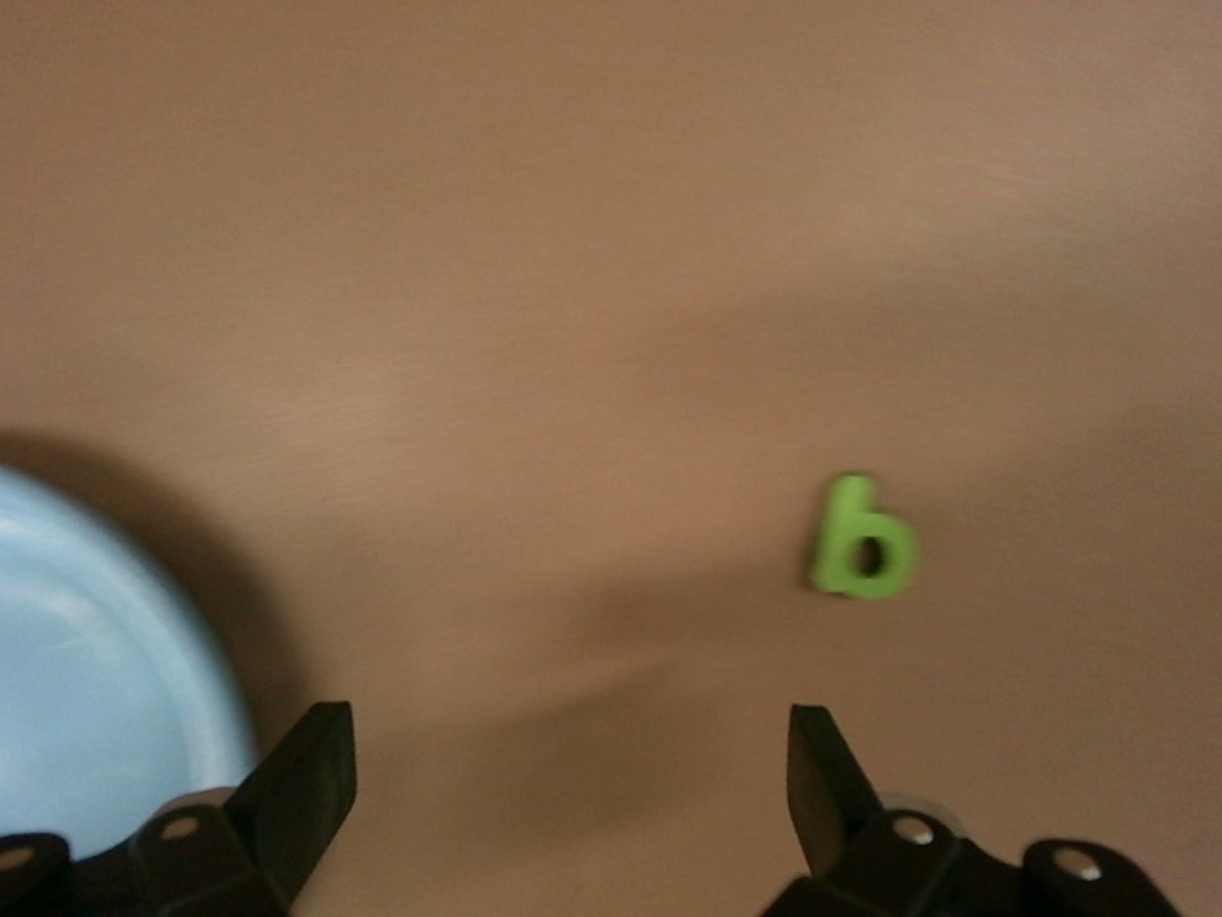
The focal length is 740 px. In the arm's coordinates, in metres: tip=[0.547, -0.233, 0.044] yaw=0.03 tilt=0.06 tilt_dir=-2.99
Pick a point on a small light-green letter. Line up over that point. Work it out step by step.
Small light-green letter: at (854, 526)
Spot straight below the gripper: (592, 664)
Error right in the picture ≈ 0.071 m
Error up in the picture ≈ 0.042 m
Picture right, in the arm's axes = (cos(yaw), sin(yaw)) = (cos(0.03), sin(0.03)) = (1.000, 0.030)
Picture up, in the arm's axes = (-sin(yaw), cos(yaw)) = (-0.030, 1.000)
Move = error right × picture right + error up × picture up = 0.071 × (1.000, 0.030) + 0.042 × (-0.030, 1.000) = (0.070, 0.044) m
Target = tip + move = (0.547, -0.233) + (0.070, 0.044) = (0.617, -0.189) m
Length of the move = √(0.070² + 0.044²) = 0.083 m
Lined up before moving (within 0.02 m)? 0.083 ≥ 0.02, so no
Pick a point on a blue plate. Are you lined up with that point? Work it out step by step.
Blue plate: at (125, 721)
Spot straight below the gripper: (592, 664)
Error right in the picture ≈ -0.143 m
Error up in the picture ≈ -0.018 m
Picture right, in the arm's axes = (cos(yaw), sin(yaw)) = (cos(0.03), sin(0.03)) = (1.000, 0.030)
Picture up, in the arm's axes = (-sin(yaw), cos(yaw)) = (-0.030, 1.000)
Move = error right × picture right + error up × picture up = -0.143 × (1.000, 0.030) + (-0.018) × (-0.030, 1.000) = (-0.142, -0.022) m
Target = tip + move = (0.547, -0.233) + (-0.142, -0.022) = (0.405, -0.255) m
Length of the move = √((-0.142)² + (-0.022)²) = 0.144 m
Lined up (within 0.02 m)? 0.144 ≥ 0.02, so no
